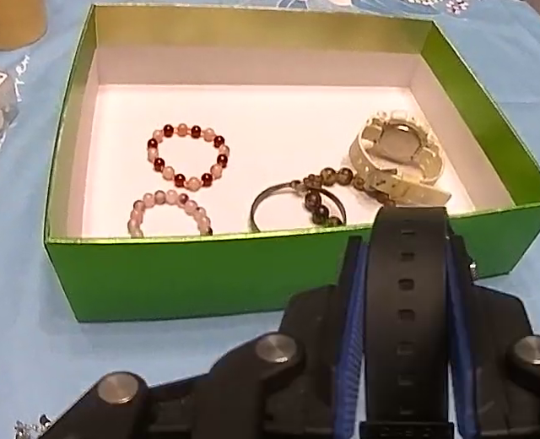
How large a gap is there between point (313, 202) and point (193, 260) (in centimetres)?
12.4

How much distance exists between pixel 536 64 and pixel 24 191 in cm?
53.0

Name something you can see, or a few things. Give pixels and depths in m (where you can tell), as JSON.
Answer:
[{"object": "cream watch", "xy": [399, 154], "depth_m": 0.371}, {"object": "dark beaded bangle", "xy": [302, 200]}, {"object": "green box", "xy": [302, 268], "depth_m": 0.259}, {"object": "black watch strap", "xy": [407, 344], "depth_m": 0.103}]

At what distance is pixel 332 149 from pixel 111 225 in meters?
0.170

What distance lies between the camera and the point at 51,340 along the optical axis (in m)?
0.261

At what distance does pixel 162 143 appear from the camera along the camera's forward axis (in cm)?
36.2

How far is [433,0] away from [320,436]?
0.625 metres

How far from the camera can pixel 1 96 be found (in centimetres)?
33.7

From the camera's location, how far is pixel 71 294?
248 mm

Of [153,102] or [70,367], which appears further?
[153,102]

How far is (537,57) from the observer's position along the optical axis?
528 mm

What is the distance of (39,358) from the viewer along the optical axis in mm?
254

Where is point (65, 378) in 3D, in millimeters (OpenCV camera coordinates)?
(-110, 86, 250)

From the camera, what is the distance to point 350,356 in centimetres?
8.7

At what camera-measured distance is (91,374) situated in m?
0.254

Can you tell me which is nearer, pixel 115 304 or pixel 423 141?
pixel 115 304

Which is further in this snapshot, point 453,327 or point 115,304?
point 115,304

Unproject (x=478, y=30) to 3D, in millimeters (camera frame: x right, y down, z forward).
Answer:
(243, -221, 547)
